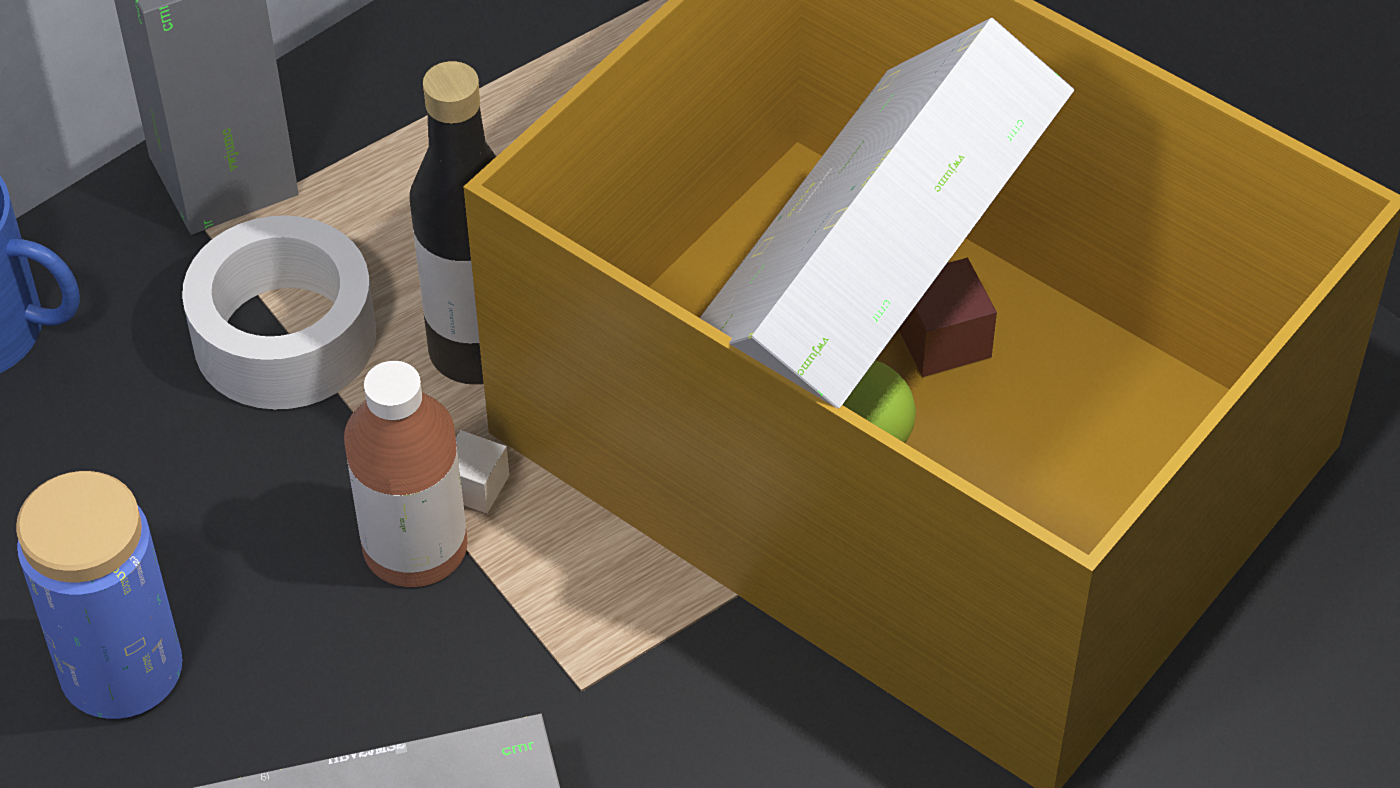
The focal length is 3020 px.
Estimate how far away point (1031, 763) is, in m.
1.618
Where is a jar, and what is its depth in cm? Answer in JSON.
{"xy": [99, 594], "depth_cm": 156.4}
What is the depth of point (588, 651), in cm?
168.7
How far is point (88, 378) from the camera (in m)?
1.809
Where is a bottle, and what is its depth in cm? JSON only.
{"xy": [405, 479], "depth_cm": 163.2}
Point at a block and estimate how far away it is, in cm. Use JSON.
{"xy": [951, 321], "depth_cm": 176.8}
